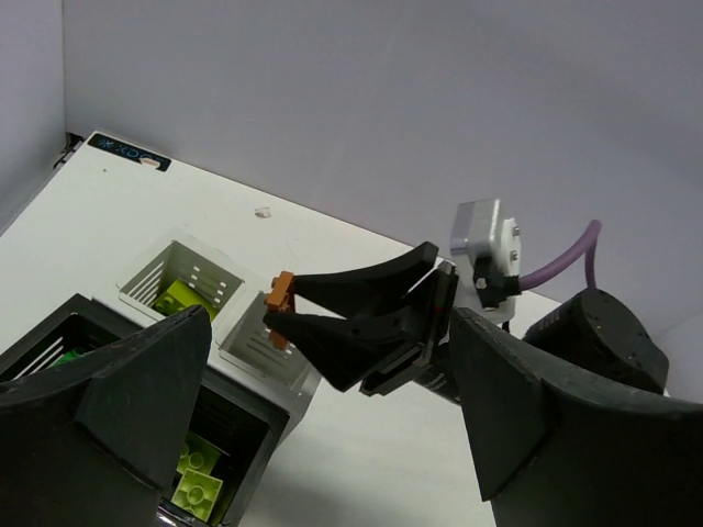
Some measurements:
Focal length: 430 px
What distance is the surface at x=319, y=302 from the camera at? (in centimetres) Depth: 33.9 centimetres.
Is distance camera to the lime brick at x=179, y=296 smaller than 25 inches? yes
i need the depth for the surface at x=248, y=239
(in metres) Maybe 0.619 metres.
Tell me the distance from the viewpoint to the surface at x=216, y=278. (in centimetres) It's roughly 40.8 centimetres from the lens.
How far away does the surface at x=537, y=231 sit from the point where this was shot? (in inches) Maybe 29.3 inches.
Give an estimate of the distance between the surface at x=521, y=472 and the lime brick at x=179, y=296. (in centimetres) It's about 37.6 centimetres.
